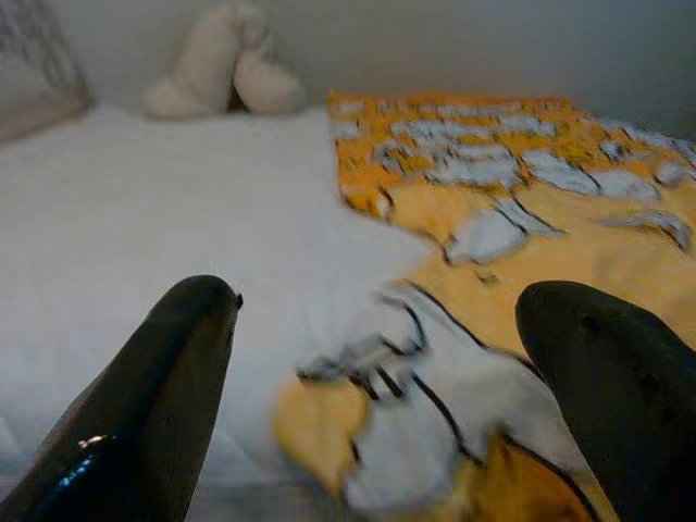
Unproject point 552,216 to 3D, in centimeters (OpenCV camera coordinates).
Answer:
(25.5, -5.2, 54.9)

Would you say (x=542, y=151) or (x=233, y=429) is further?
(x=542, y=151)

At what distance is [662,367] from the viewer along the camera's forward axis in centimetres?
6.5

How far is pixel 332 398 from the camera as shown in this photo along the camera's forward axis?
1.220ft

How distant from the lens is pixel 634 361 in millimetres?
68

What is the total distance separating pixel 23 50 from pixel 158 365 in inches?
60.70

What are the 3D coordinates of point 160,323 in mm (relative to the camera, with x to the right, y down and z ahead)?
(-32, 11, 76)

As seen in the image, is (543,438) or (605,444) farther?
(543,438)

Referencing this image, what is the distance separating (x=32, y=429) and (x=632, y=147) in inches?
43.34

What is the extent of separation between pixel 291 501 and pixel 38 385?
0.246 meters

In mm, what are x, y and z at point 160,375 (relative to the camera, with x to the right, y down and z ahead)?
(-27, 17, 64)

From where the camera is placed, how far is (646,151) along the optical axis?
0.903m

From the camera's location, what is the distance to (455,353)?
15.24 inches

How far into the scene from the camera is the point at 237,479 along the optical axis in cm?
37.1

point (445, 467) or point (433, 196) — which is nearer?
point (445, 467)

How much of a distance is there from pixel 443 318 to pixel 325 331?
11.3cm

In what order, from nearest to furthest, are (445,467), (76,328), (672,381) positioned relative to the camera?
(672,381) < (445,467) < (76,328)

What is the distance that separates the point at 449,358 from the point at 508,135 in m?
0.831

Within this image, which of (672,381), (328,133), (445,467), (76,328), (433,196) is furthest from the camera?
(328,133)

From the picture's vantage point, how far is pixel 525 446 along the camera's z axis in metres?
0.354

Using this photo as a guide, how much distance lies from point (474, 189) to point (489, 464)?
1.504 ft

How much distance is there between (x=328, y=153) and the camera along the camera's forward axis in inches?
37.36

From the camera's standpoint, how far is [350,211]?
676mm
